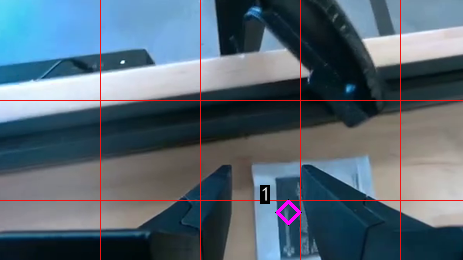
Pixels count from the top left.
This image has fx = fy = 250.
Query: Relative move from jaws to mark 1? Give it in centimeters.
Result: Right: 0.9 cm, then down: 1.9 cm, then back: 0.2 cm.
